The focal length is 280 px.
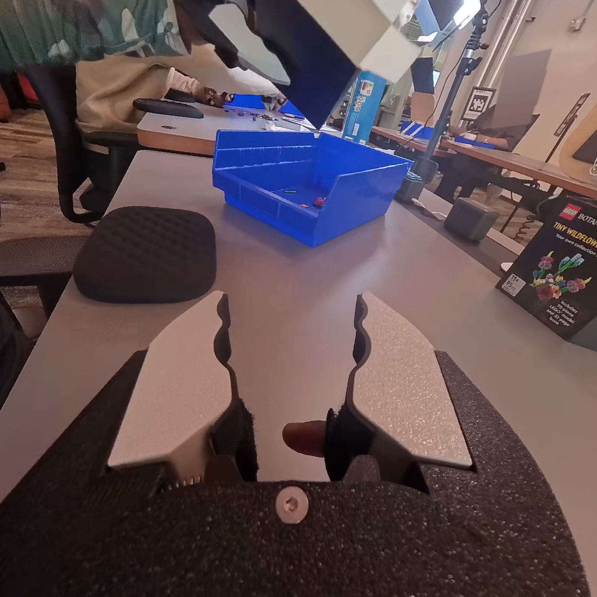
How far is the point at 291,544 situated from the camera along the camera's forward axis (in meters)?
0.043

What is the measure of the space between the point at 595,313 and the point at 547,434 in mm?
181

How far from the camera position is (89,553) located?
0.042 meters

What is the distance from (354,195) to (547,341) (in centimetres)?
29.9

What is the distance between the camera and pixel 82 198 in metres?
0.975

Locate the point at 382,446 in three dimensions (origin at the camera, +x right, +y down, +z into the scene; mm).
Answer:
(20, 35, 65)

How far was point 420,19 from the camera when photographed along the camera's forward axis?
720mm

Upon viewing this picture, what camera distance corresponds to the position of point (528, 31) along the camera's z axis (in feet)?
14.001

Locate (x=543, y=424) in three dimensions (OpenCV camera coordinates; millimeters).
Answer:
(203, 105, 229)

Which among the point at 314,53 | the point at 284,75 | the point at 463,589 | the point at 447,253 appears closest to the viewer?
the point at 463,589

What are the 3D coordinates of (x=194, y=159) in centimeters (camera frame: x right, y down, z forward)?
(-23.4, -31.1, 64.1)

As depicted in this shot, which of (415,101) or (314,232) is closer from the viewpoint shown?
(314,232)

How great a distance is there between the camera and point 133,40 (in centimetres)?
34.4

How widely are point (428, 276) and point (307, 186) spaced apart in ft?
1.183

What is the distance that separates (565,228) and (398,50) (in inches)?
11.03

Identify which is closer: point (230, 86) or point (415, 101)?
point (230, 86)

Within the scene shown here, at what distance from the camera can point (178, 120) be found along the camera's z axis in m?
0.770

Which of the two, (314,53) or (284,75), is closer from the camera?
(314,53)

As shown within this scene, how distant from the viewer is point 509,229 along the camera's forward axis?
3241 mm

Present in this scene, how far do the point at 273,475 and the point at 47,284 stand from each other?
358 millimetres

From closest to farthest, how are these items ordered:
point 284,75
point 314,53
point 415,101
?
point 314,53
point 284,75
point 415,101

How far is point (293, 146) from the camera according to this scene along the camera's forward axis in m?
0.554

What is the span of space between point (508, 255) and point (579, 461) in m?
0.423
